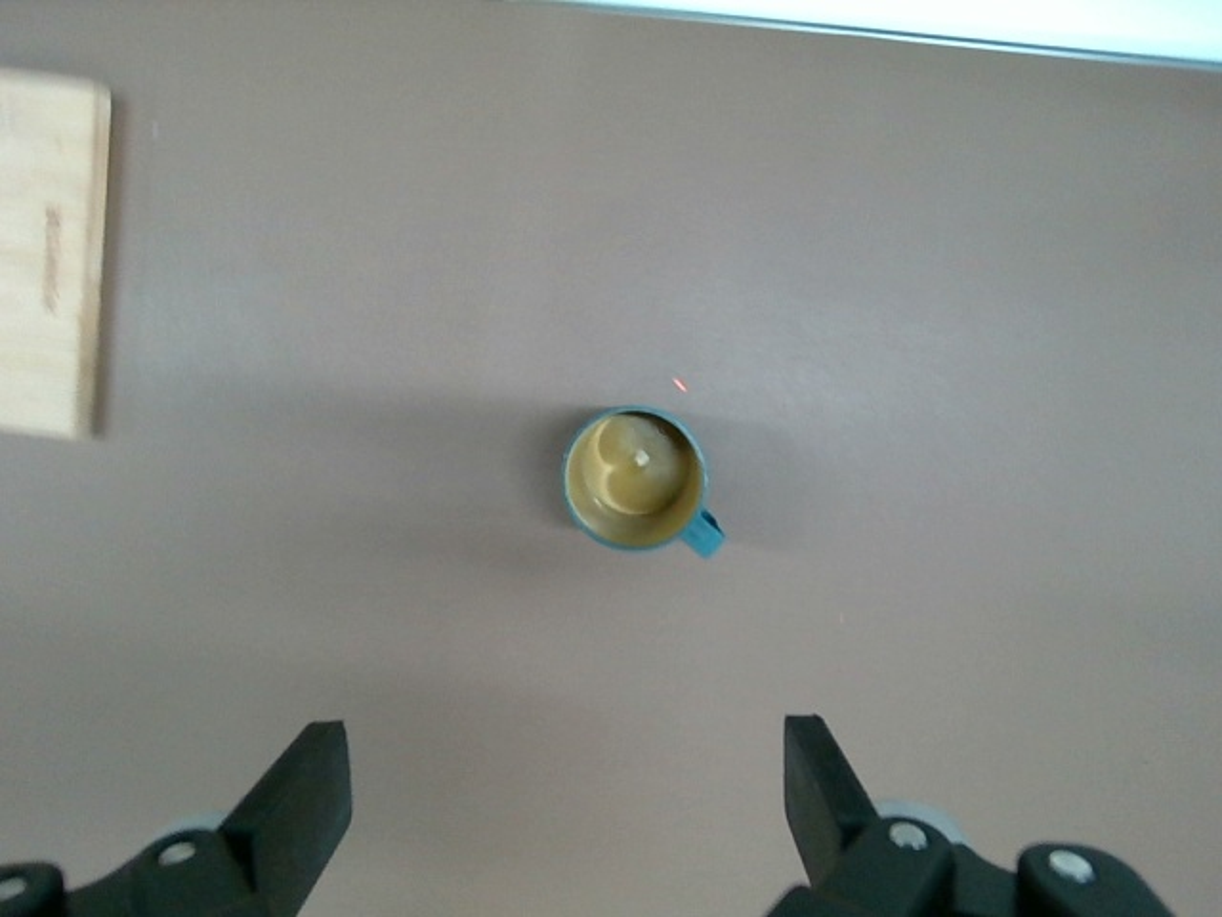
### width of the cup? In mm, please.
approximately 92mm

